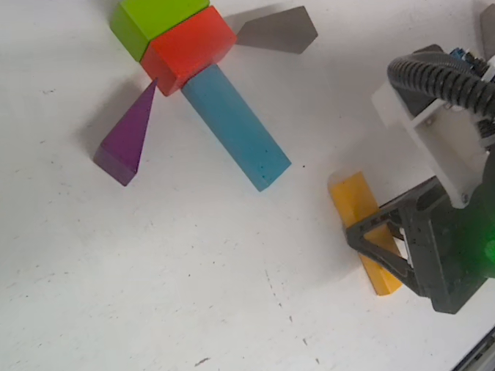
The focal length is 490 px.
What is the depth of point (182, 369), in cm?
30.6
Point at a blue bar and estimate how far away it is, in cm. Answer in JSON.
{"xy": [211, 94], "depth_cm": 35.1}
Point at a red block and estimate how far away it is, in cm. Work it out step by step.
Position in the image: (201, 39)
Endpoints: (149, 76), (225, 22)
Apparent span = √((225 − 149)² + (76 − 22)²) = 93 px
True span ≈ 6.5 cm
Depth = focal length × true span ÷ apparent span = 490 × 6.5 ÷ 93 = 34.2 cm
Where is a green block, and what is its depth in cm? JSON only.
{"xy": [162, 6], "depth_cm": 33.2}
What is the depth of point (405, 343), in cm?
39.5
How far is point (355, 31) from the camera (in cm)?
45.9
